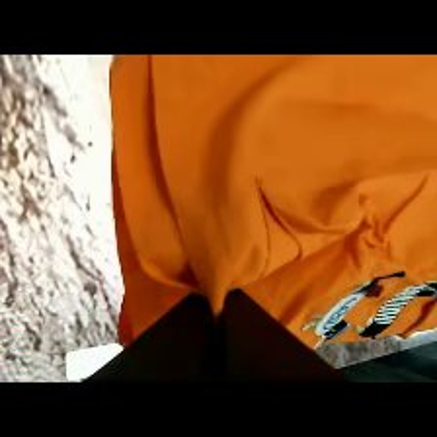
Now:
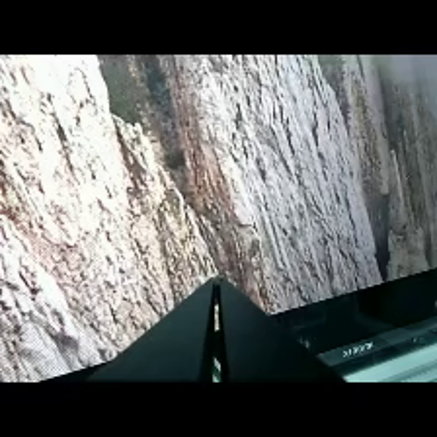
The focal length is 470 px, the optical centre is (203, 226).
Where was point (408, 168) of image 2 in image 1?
out of view
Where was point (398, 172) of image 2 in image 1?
out of view
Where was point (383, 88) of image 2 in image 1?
out of view
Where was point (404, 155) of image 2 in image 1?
out of view
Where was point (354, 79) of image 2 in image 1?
out of view
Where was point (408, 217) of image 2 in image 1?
out of view
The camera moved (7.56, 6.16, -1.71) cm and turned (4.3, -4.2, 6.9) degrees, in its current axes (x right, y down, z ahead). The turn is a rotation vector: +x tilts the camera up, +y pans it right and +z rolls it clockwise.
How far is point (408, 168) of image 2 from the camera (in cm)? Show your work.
Same point in image 1: out of view, so can't triangulate
Estimated depth ≈ 34.8 cm
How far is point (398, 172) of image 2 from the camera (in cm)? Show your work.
Same point in image 1: out of view, so can't triangulate
Estimated depth ≈ 34.5 cm
